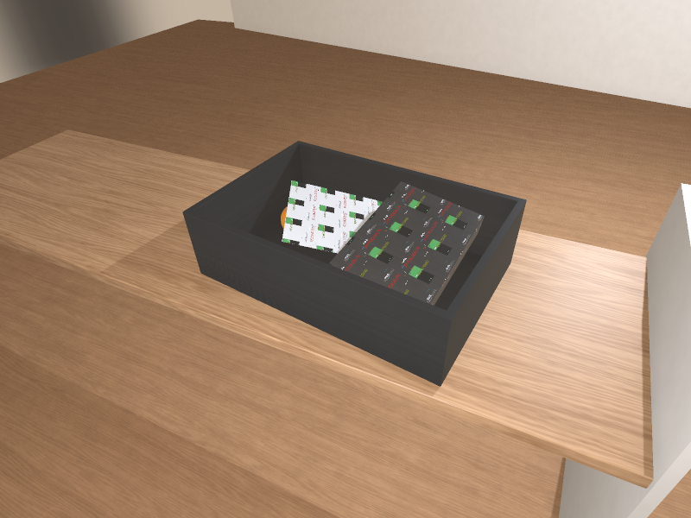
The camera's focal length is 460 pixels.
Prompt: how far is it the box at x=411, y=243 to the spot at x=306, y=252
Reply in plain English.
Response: The 3D distance between the box at x=411, y=243 and the spot at x=306, y=252 comes to 0.31 meters.

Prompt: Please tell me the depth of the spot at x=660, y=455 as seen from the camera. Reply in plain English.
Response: The spot at x=660, y=455 lies at roughly 0.67 meters from the camera.

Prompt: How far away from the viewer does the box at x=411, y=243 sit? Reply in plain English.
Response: From the lens, the box at x=411, y=243 is about 0.90 meters away.

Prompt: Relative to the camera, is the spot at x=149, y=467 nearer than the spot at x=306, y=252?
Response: no

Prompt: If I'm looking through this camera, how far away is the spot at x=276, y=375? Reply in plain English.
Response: The photo places the spot at x=276, y=375 at a depth of 1.61 meters.

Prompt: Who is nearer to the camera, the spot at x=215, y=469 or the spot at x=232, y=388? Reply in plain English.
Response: Of the two, the spot at x=215, y=469 and the spot at x=232, y=388, the one nearest the camera is the spot at x=215, y=469.

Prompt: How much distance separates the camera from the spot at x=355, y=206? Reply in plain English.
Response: Along the camera's viewing axis, the spot at x=355, y=206 is 1.02 meters out.

